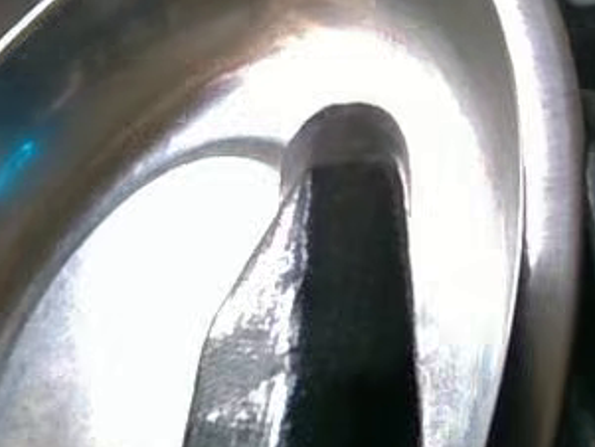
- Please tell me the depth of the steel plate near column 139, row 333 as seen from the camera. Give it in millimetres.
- Approximately 178mm.
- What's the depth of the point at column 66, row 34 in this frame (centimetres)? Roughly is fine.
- About 21cm from the camera.
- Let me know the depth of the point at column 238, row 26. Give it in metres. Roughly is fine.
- 0.18m, roughly.
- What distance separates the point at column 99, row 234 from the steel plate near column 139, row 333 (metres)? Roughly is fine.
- It's about 0.04m.
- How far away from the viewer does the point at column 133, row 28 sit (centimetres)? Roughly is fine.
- Approximately 20cm.
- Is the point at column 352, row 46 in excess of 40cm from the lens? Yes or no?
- no
